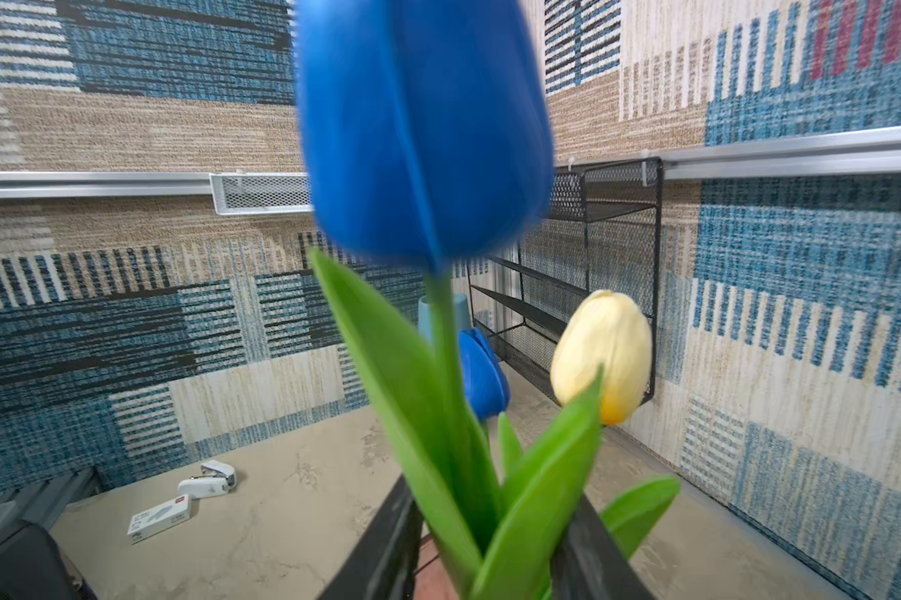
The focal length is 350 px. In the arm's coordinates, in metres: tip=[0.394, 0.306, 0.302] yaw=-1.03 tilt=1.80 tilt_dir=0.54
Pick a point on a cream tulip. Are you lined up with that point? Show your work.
Cream tulip: pixel (606, 336)
Going straight down, the gripper lands: below the picture
Offset right in the picture ≈ 0.043 m
Offset up in the picture ≈ 0.030 m
Picture right, in the arm's axes = (cos(yaw), sin(yaw)) = (cos(-1.03), sin(-1.03)) = (0.515, -0.857)
Picture up, in the arm's axes = (-sin(yaw), cos(yaw)) = (0.857, 0.515)
Move = offset right × picture right + offset up × picture up = 0.043 × (0.515, -0.857) + 0.030 × (0.857, 0.515) = (0.048, -0.021) m
Target = tip + move = (0.394, 0.306) + (0.048, -0.021) = (0.442, 0.285) m
Length of the move = √(0.048² + (-0.021)²) = 0.052 m
Lined up (within 0.02 m)? 0.052 ≥ 0.02, so no
